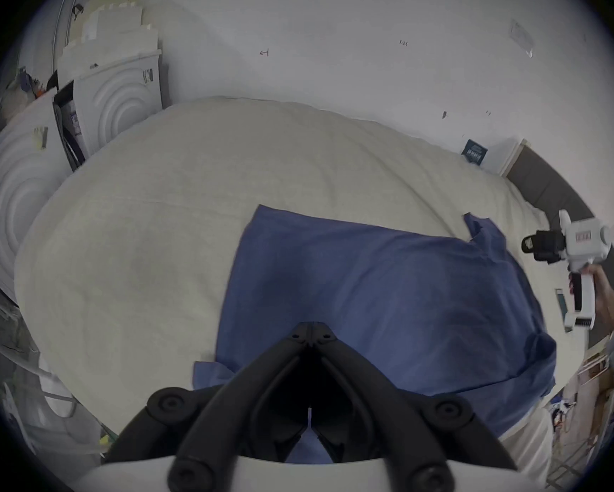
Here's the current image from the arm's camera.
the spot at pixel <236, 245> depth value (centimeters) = 26.8
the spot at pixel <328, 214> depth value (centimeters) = 32.9
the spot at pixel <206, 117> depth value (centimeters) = 56.6
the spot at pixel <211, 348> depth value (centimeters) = 18.4
